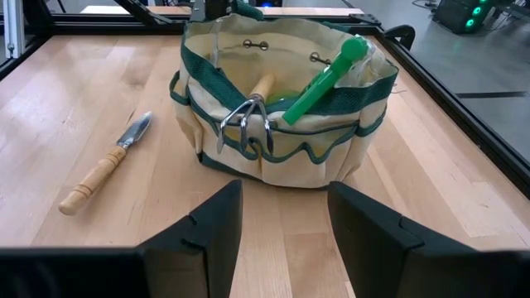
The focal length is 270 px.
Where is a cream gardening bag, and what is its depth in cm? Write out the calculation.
Pixel: (320, 145)
Edge pixels: (179, 71), (377, 126)
Apparent span = √((377 − 179)² + (126 − 71)²) = 205 px
Physical span ≈ 17.7 cm
Distance from the camera = focal length × physical span / apparent span = 270 × 17.7 / 205 = 23.3 cm
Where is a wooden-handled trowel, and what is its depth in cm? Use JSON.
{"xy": [70, 205], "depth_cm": 25.5}
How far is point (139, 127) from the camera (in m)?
0.348
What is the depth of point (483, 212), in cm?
28.9
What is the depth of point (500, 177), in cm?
32.6
